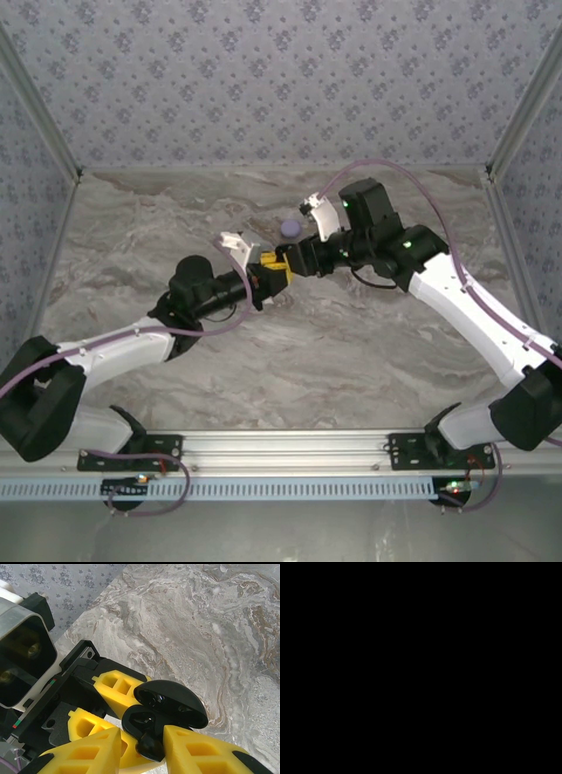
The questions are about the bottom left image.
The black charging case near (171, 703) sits 97 millimeters from the camera.
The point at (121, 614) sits 536 millimeters from the camera.
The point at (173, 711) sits 100 millimeters from the camera.
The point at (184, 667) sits 380 millimeters from the camera.
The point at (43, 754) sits 64 millimeters from the camera.
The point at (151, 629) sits 462 millimeters from the camera.
